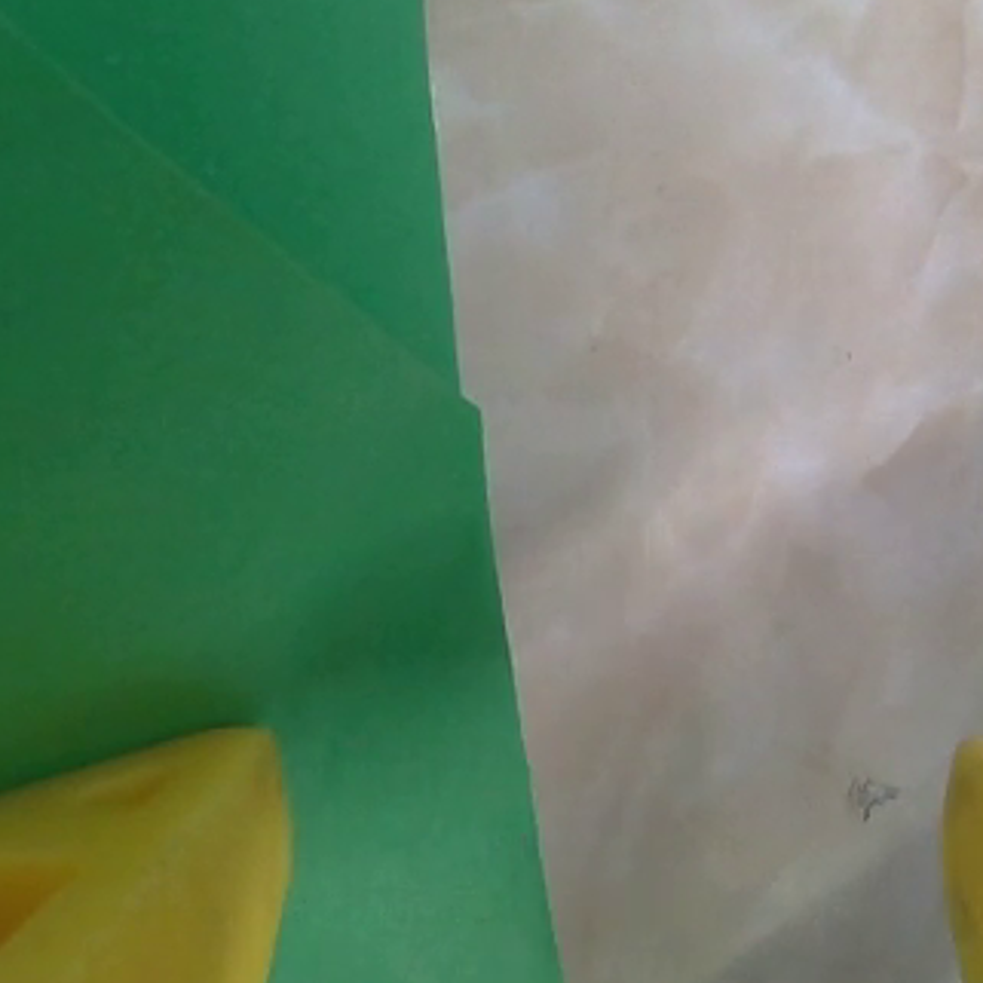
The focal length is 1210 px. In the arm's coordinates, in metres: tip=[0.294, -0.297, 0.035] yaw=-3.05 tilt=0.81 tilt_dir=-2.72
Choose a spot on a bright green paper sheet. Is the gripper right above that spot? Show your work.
Bright green paper sheet: pixel (62, 442)
Where the gripper would land: (469, 707)
Error right in the image ≈ -0.031 m
Error up in the image ≈ 0.031 m
Image right, in the arm's axes = (cos(yaw), sin(yaw)) = (cos(-3.05), sin(-3.05)) = (-0.996, -0.091)
Image up, in the arm's axes = (-sin(yaw), cos(yaw)) = (0.091, -0.996)
Move = error right × image right + error up × image up = -0.031 × (-0.996, -0.091) + 0.031 × (0.091, -0.996) = (0.034, -0.028) m
New position = tip + move = (0.294, -0.297) + (0.034, -0.028) = (0.328, -0.325) m
Distance to move = √(0.034² + (-0.028)²) = 0.044 m
Lined up (within 0.02 m)? 0.044 ≥ 0.02, so no
